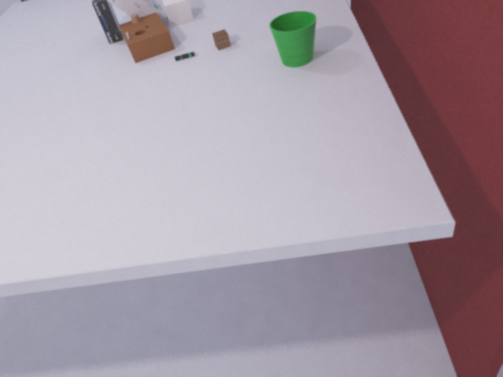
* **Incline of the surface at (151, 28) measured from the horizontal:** 1 degree
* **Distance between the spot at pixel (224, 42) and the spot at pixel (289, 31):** 21.2 centimetres
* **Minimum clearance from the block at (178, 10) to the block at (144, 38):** 2.4 centimetres
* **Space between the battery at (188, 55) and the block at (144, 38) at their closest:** 5.3 centimetres
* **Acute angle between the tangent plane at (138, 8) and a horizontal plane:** 90 degrees
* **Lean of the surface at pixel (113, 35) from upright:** 0 degrees
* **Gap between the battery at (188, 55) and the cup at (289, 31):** 19.7 centimetres
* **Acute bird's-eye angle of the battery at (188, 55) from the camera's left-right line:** 11 degrees
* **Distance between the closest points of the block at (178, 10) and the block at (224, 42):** 18.5 centimetres
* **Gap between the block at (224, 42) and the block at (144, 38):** 9.6 centimetres
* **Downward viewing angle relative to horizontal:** 43 degrees
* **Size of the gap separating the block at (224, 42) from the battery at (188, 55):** 4.8 centimetres
